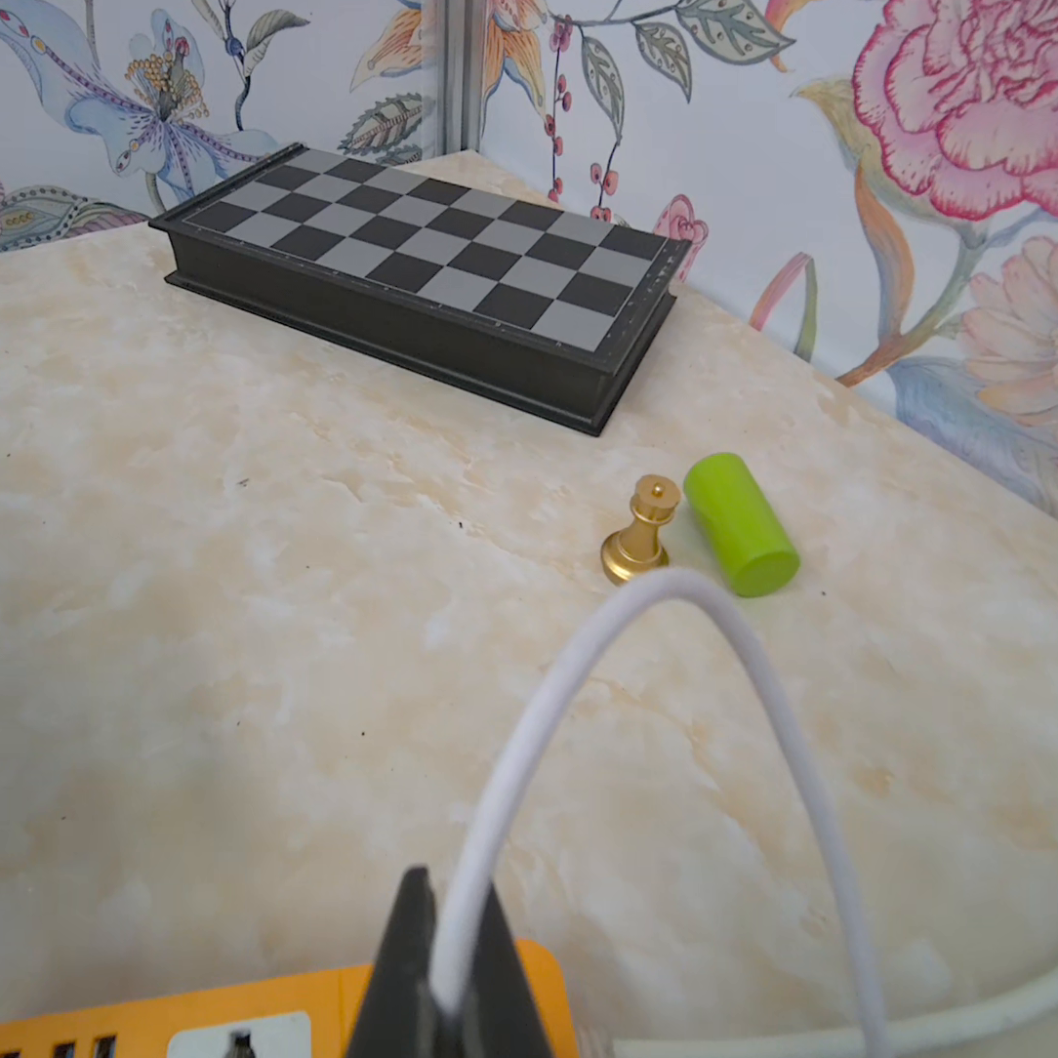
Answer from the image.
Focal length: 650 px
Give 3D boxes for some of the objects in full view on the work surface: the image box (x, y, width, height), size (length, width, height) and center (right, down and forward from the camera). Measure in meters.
- gold chess piece: [600, 474, 81, 112], [0.024, 0.016, 0.045], [0.046, 0.003, 0.288] m

